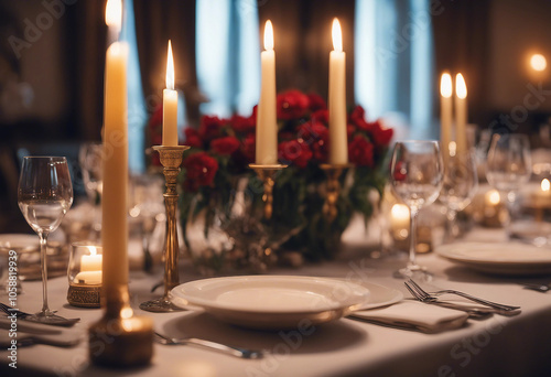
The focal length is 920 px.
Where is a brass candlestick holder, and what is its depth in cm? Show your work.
Pixel: (171, 227)
Edge pixels: (164, 311), (175, 146)
Size in the image = √((175 - 164)² + (311 - 146)²) = 165 px
Physical size ≈ 22.8 cm
Depth = focal length · physical size / size in the image = 920 · 22.8 / 165 = 127.1 cm
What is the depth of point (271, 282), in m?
1.279
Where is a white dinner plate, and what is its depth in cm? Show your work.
Pixel: (271, 300)
Edge pixels: (170, 295), (368, 300)
Size in the image = √((368 - 170)² + (300 - 295)²) = 198 px
Physical size ≈ 26.0 cm
Depth = focal length · physical size / size in the image = 920 · 26.0 / 198 = 120.8 cm
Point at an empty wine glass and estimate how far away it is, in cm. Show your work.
Pixel: (44, 207)
Edge pixels: (44, 157), (44, 320)
Size in the image = 320 - 157 = 163 px
Physical size ≈ 21.8 cm
Depth = focal length · physical size / size in the image = 920 · 21.8 / 163 = 123.0 cm
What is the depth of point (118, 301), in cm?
102.5
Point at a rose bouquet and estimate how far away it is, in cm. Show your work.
Pixel: (293, 181)
Edge pixels: (181, 172), (384, 172)
Size in the image = 384 - 181 = 203 px
Physical size ≈ 35.8 cm
Depth = focal length · physical size / size in the image = 920 · 35.8 / 203 = 162.2 cm
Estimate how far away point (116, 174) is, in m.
1.016
